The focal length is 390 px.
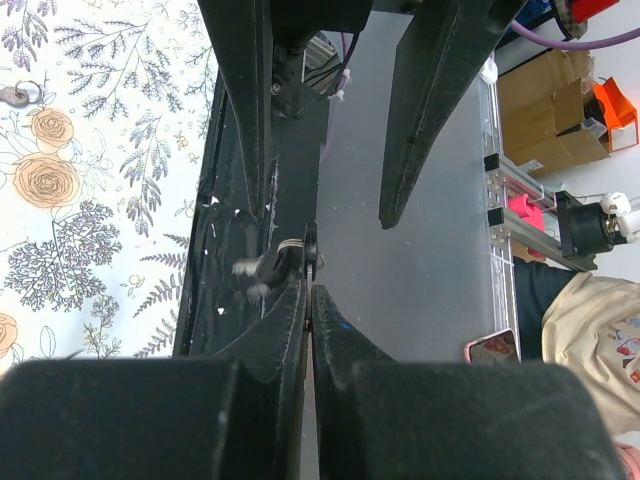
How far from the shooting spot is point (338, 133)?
0.476m

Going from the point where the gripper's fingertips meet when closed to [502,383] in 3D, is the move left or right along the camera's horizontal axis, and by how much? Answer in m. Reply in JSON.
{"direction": "right", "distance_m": 0.017}

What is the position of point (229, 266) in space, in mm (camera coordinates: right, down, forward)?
(-74, 20, 352)

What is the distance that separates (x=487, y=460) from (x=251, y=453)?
0.033 m

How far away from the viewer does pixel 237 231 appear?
0.364 meters

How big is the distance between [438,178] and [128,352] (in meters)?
0.491

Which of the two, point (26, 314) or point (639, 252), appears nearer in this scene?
point (26, 314)

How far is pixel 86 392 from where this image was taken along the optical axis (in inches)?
1.26

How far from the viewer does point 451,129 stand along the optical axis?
0.659 metres

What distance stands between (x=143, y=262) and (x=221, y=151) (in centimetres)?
12.9

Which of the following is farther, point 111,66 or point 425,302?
point 425,302

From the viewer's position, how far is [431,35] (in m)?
0.114

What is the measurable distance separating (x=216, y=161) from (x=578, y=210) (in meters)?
0.819

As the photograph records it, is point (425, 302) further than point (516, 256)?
No

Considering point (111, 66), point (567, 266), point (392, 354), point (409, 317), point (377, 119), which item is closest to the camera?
point (111, 66)

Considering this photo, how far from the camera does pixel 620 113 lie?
5.608 ft

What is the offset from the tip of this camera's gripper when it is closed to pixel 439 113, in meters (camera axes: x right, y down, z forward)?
(0.041, -0.059, -0.028)

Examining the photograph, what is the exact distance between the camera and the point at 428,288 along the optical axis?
53.4 cm

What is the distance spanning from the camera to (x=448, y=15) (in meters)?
0.103

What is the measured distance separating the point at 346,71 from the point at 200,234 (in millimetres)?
303

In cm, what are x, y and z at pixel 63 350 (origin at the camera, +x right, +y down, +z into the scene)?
(-16.7, 7.2, 26.0)

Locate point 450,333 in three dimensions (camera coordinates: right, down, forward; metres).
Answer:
(0.194, 0.126, 0.548)

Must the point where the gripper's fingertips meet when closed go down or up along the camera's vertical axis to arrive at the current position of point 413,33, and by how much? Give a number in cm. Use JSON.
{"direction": "up", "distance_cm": 8.9}

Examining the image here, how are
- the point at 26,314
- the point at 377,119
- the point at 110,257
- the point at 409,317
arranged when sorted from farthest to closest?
1. the point at 377,119
2. the point at 409,317
3. the point at 110,257
4. the point at 26,314

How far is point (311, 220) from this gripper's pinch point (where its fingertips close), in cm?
27.4

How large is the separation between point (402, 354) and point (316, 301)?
38.9cm

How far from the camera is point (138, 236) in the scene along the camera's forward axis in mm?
305
